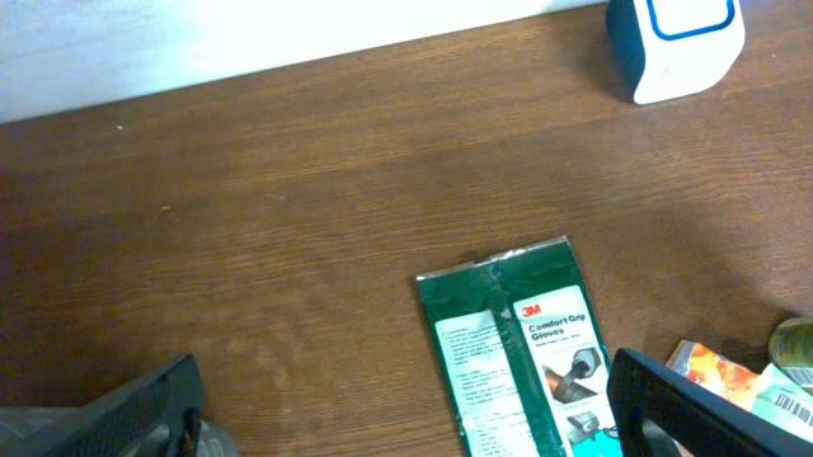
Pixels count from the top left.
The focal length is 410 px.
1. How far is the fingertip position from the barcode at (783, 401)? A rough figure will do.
36 cm
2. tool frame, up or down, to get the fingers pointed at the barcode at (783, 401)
down
